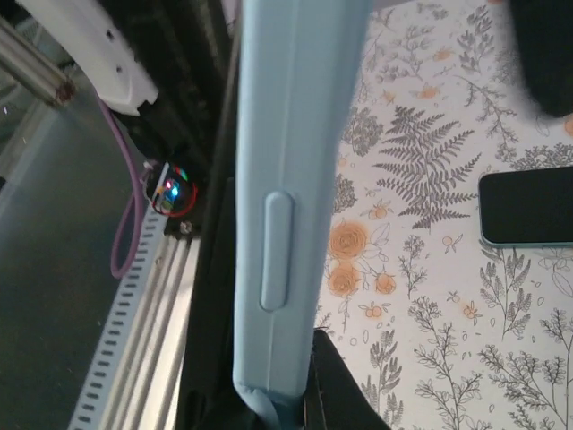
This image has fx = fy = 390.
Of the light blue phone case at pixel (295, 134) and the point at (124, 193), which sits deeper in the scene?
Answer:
I'd go with the point at (124, 193).
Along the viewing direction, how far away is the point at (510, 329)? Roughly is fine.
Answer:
Approximately 284 millimetres.
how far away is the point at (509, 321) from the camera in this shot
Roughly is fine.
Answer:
287 millimetres, roughly.
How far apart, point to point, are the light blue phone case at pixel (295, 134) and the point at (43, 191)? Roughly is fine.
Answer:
approx 714 millimetres
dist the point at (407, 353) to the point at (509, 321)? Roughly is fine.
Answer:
Just about 79 millimetres.
